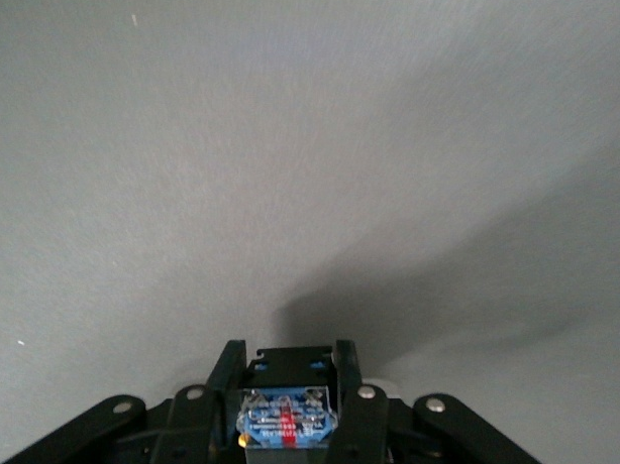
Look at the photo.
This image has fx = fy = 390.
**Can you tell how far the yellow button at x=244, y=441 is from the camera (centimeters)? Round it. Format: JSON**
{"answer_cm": 14}

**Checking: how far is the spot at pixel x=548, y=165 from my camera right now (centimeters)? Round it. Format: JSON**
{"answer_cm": 15}

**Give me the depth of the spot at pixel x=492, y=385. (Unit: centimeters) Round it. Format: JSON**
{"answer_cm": 17}

